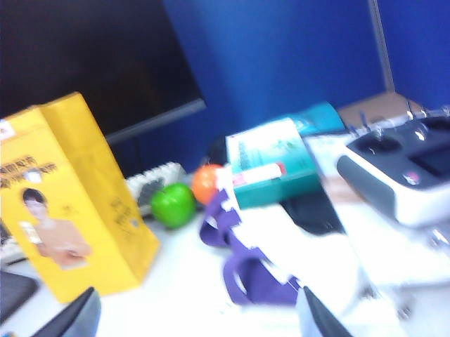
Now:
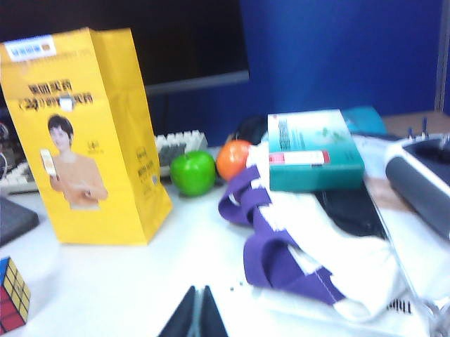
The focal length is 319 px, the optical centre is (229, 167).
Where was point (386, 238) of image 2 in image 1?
[344, 232]
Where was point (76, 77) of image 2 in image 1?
[36, 151]
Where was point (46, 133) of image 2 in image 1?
[23, 206]
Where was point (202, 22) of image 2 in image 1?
[149, 66]
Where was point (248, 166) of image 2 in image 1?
[219, 188]
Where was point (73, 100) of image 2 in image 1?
[39, 172]
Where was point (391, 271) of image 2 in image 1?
[354, 262]
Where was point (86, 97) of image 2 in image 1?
[51, 167]
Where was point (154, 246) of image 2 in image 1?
[146, 285]
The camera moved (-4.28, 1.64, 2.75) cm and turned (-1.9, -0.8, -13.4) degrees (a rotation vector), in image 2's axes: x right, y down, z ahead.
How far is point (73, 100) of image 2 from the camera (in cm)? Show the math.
In image 1: (39, 172)
Lens distortion: small
With the camera's turn undone = (39, 172) rotated by (1.9, 0.8, 13.4) degrees = (50, 118)
Disparity in x = 50 − 73 = -23 px
Pixels from centre = 50 − 229 = -179 px
Depth = (focal length × move right − pixels from centre × move ahead) ÷ disparity = (319 × (-4.28) − (-179) × 2.75) ÷ (-23) = (-1365.32 − (-492.25)) ÷ (-23) = -873.07 ÷ (-23) = 38.0 cm
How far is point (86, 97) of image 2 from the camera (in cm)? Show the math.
In image 1: (51, 167)
Lens distortion: small
With the camera's turn undone = (51, 167) rotated by (1.9, 0.8, 13.4) degrees = (62, 116)
Disparity in x = 62 − 86 = -24 px
Pixels from centre = 62 − 229 = -167 px
Depth = (focal length × move right − pixels from centre × move ahead) ÷ disparity = (319 × (-4.28) − (-167) × 2.75) ÷ (-24) = (-1365.32 − (-459.25)) ÷ (-24) = -906.07 ÷ (-24) = 37.8 cm
